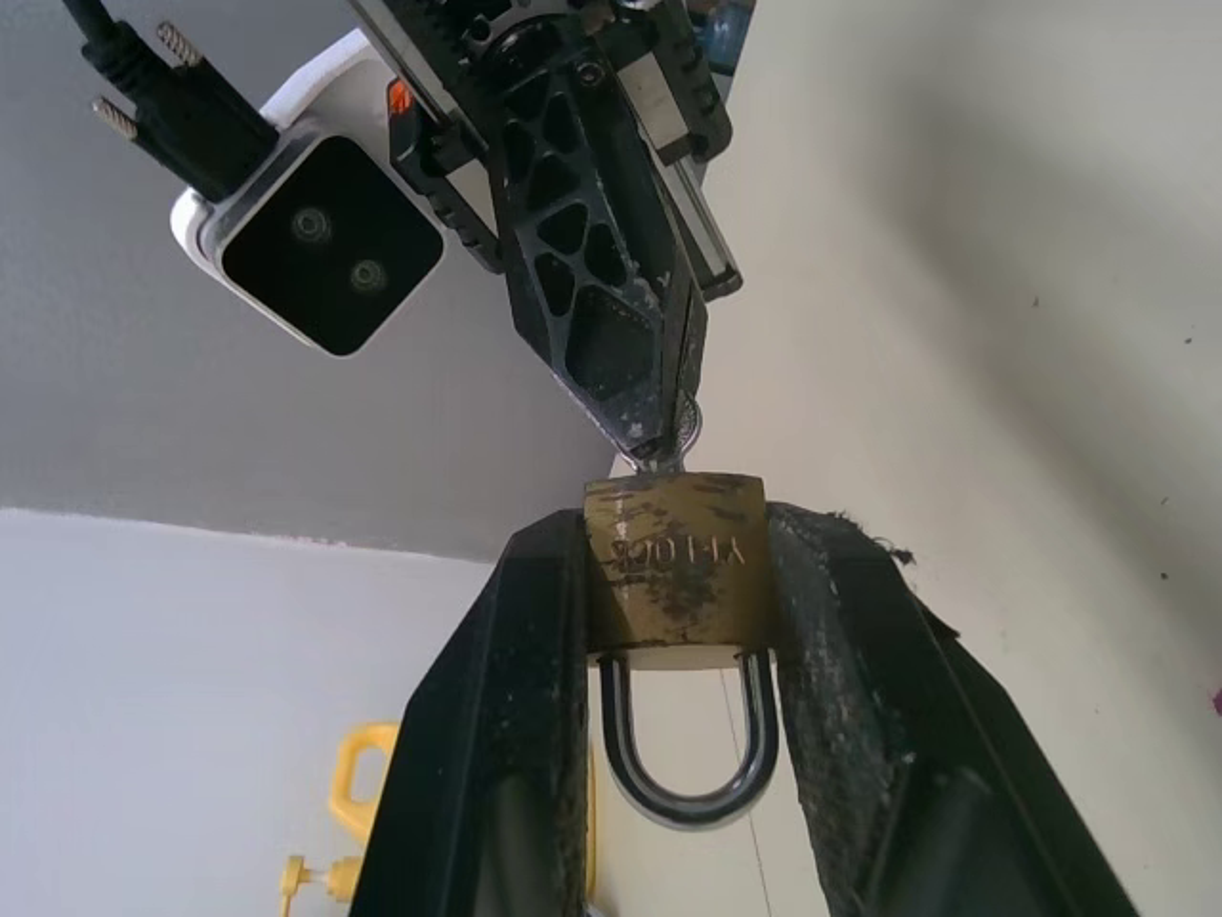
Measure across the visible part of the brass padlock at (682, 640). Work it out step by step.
Actual size ~ 4.3 cm
Edges: (679, 474), (686, 827)
Size in pixels = sqrt((686 - 679)**2 + (827 - 474)**2) = 353 px
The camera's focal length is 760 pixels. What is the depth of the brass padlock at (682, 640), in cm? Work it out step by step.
Depth = focal length * actual size / size in pixels = 760 * 4.3 / 353 = 9.3 cm
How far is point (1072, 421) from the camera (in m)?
0.19
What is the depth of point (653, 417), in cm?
9.7
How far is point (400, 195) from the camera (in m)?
0.17
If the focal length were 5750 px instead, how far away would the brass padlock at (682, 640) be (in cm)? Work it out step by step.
Depth = focal length * actual size / size in pixels = 5750 * 4.3 / 353 = 70.0 cm
